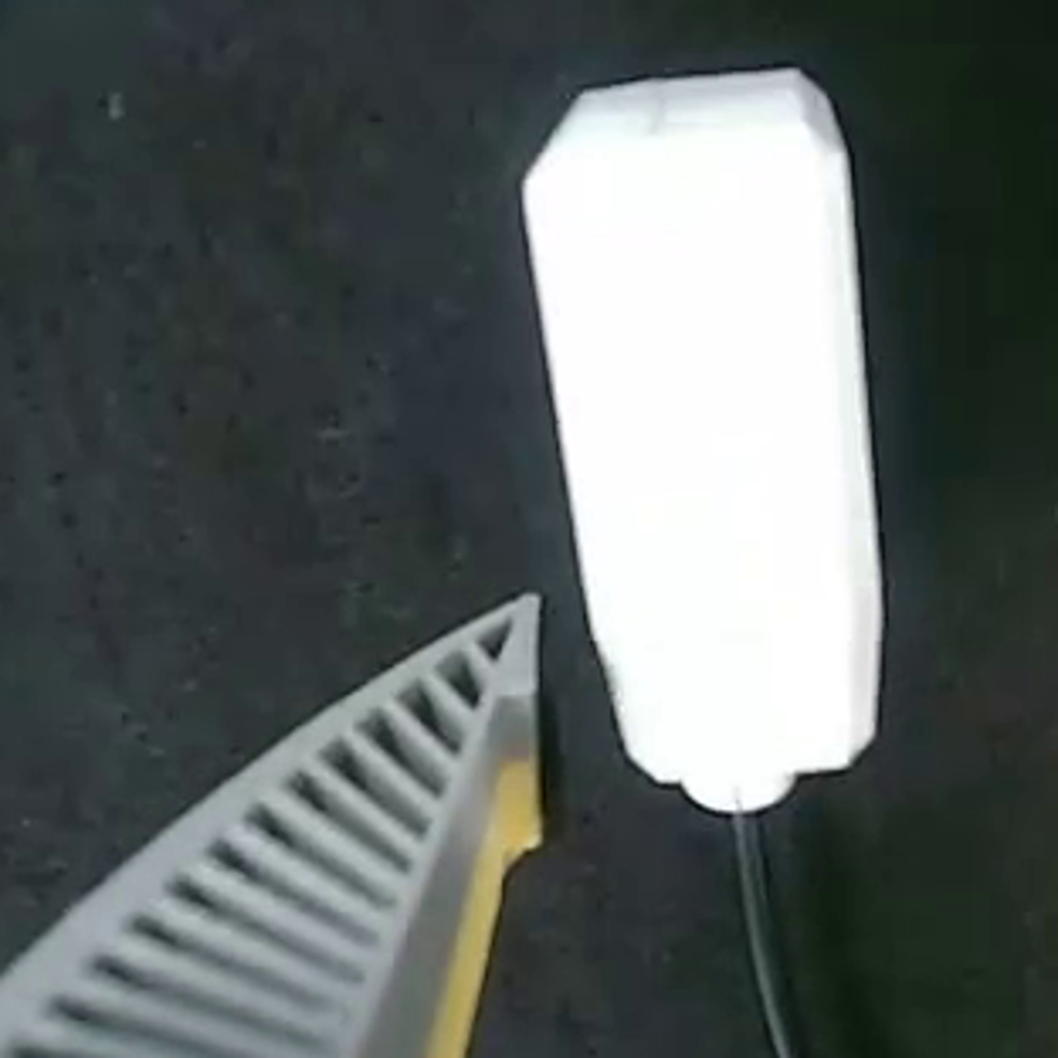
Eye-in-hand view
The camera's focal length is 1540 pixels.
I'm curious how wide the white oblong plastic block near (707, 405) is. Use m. 0.021m or so.
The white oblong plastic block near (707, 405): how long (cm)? That's around 5.4cm.
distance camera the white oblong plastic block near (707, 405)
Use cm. Estimated at 10.3cm.
